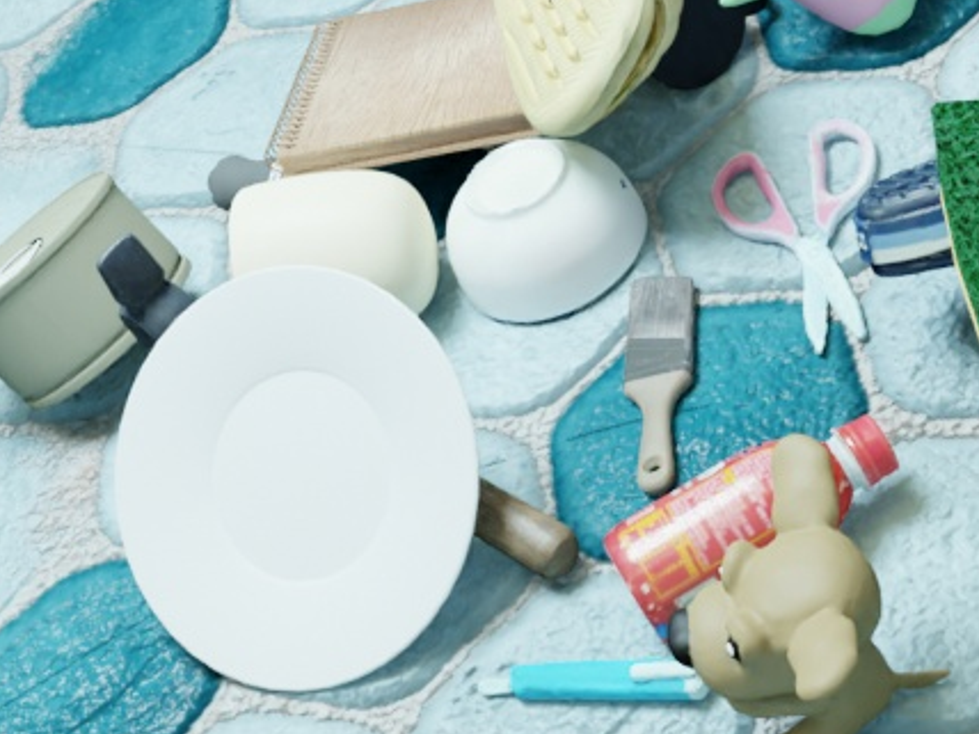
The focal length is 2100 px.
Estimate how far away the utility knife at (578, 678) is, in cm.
96.8
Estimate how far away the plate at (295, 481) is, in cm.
104.1
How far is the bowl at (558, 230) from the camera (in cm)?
117.7
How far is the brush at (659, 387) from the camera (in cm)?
109.1
